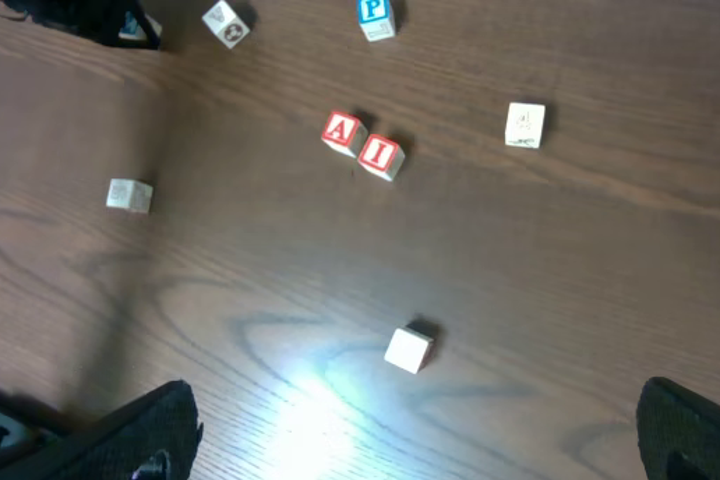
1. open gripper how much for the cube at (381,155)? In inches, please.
1.4 in
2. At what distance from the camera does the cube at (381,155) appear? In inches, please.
16.4 in
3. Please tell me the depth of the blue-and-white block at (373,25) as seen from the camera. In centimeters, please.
44.3 cm
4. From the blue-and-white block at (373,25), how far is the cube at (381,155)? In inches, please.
5.4 in
